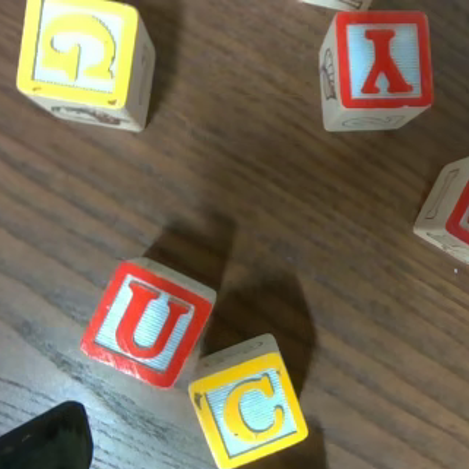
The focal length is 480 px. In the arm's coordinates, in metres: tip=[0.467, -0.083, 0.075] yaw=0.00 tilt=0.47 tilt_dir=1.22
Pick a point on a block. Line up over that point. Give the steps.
Block: at (241, 393)
Going straight down, the gripper lands at: (273, 370)
Gap right in the image ~ -0.010 m
Gap up in the image ~ -0.007 m
Image right, in the arm's axes = (cos(yaw), sin(yaw)) = (cos(0.00), sin(0.00)) = (1.000, 0.000)
Image up, in the arm's axes = (-sin(yaw), cos(yaw)) = (0.000, 1.000)
Move = gap right * image right + gap up * image up = -0.010 * (1.000, 0.000) + (-0.007) * (0.000, 1.000) = (-0.010, -0.007) m
Target = tip + move = (0.467, -0.083) + (-0.010, -0.007) = (0.457, -0.090) m
Distance to move = sqrt((-0.010)**2 + (-0.007)**2) = 0.012 m
Lined up before the move (within 0.02 m)? 0.012 < 0.02, so yes
